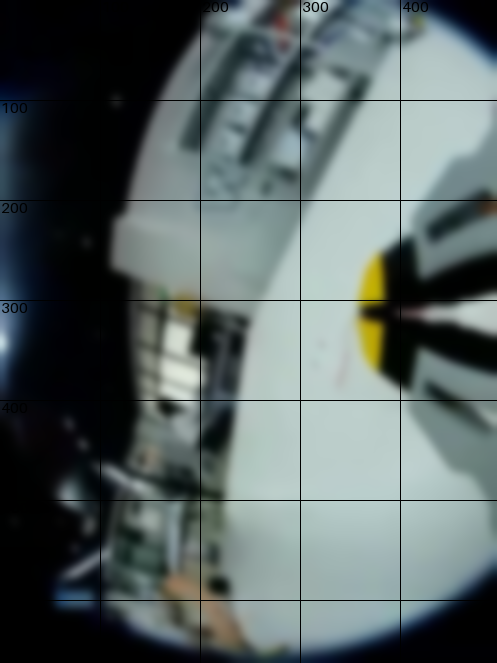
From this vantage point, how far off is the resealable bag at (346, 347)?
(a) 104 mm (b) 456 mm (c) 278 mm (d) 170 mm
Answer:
c
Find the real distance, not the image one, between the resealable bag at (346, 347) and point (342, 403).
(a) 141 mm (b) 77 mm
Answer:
b
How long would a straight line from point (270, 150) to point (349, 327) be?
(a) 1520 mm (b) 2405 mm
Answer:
b
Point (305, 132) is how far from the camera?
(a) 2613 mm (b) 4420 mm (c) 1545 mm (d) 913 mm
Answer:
c
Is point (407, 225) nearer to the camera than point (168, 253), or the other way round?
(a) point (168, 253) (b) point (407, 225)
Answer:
b
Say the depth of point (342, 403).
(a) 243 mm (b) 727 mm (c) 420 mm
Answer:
a
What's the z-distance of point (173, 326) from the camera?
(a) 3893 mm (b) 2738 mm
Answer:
a
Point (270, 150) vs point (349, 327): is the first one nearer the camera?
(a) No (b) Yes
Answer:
a
